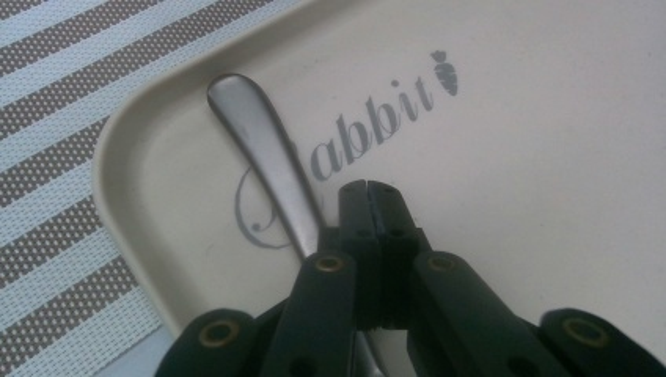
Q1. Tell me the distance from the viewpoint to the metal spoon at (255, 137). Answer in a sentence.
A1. Measured from the camera, the metal spoon at (255, 137) is 0.116m away.

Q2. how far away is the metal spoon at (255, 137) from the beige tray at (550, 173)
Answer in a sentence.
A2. The beige tray at (550, 173) and the metal spoon at (255, 137) sit about 0.110m from each other.

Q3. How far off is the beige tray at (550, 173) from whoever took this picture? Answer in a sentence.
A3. The distance between the lens and the beige tray at (550, 173) is 0.128m.

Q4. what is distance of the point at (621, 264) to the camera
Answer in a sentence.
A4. The z-distance from the camera to the point at (621, 264) is 0.122m.

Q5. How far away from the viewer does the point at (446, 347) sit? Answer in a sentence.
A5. The photo places the point at (446, 347) at a depth of 0.056m.

